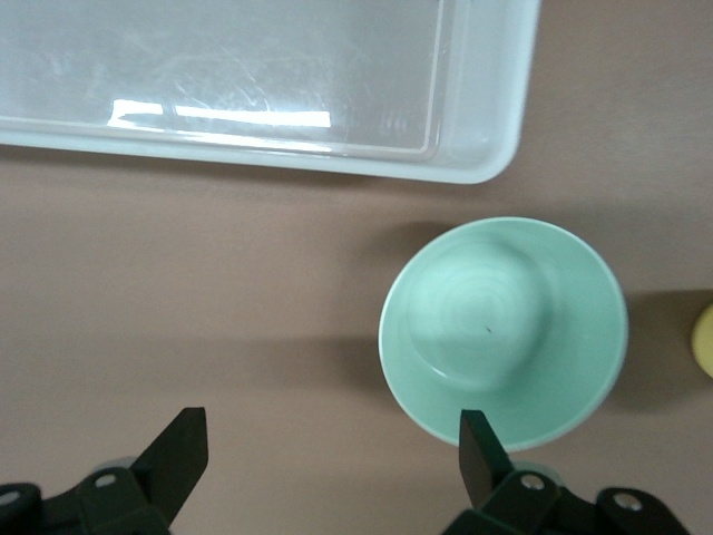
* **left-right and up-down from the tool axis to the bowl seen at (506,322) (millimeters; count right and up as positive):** (97, 24)
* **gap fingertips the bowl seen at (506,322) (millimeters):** 137
